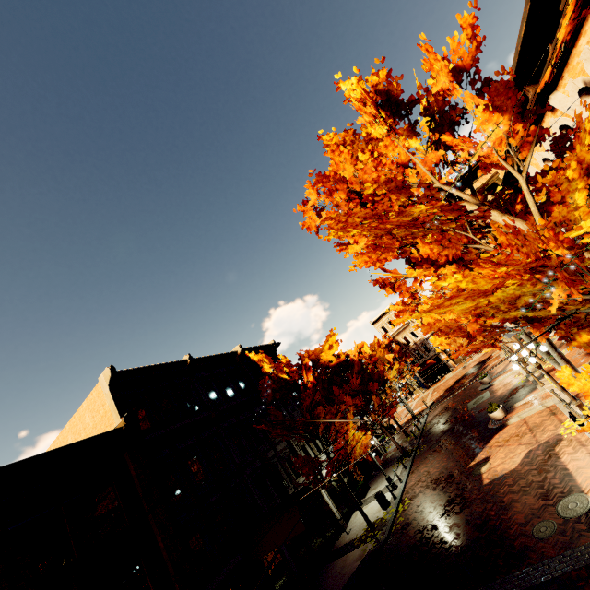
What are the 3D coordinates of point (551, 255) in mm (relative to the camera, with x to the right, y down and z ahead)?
(3058, -467, 3514)

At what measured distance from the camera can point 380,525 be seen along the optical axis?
52.5ft

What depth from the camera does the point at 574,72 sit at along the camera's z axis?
6.63m

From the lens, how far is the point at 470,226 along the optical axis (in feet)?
19.7

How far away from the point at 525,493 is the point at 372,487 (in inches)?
574

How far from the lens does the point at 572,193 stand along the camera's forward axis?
381cm

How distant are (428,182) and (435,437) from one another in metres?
24.6

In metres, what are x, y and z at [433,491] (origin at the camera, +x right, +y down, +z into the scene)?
(7.36, 10.44, 15.64)

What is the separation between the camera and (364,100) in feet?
18.4

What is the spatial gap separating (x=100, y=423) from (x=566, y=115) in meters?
22.2

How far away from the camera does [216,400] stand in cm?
1981

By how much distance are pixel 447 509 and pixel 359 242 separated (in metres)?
13.2

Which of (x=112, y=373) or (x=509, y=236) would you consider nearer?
(x=509, y=236)

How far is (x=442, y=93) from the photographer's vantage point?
4.93 m

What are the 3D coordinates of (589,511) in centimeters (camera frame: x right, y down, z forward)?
(824, 605, 825)

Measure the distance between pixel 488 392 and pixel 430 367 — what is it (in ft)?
91.4

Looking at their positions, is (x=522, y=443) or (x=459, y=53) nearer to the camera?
(x=459, y=53)

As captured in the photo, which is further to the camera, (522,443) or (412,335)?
(412,335)

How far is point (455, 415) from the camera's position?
985 inches

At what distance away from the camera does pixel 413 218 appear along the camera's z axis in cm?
576

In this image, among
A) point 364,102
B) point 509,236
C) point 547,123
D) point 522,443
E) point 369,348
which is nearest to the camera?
point 509,236

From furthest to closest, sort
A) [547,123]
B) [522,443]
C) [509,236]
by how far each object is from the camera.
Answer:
[522,443] > [547,123] > [509,236]

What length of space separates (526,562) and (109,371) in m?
17.9
